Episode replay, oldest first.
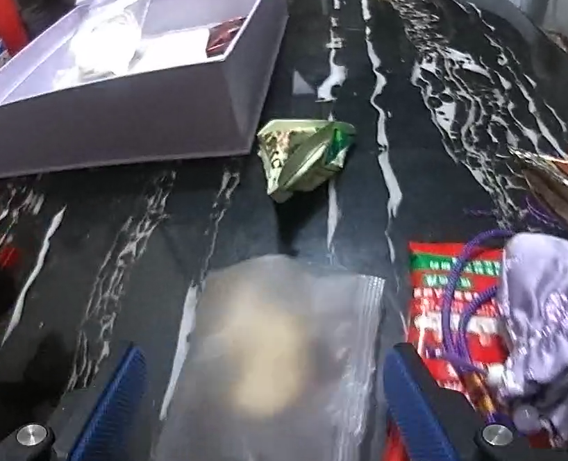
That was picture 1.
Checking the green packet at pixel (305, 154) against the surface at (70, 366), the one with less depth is the surface at (70, 366).
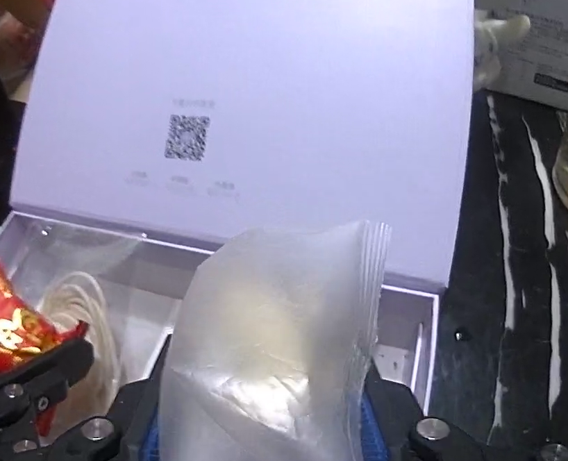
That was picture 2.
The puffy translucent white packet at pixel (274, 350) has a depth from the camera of 3.5 inches.
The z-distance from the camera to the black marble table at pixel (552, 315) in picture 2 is 7.6 inches.
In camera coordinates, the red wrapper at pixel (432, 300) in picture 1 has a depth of 5.7 inches.
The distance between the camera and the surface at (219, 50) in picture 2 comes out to 6.7 inches.
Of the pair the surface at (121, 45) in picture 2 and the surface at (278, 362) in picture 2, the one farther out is the surface at (121, 45) in picture 2.
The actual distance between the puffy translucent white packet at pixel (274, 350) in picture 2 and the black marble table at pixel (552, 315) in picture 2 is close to 7.1 inches.
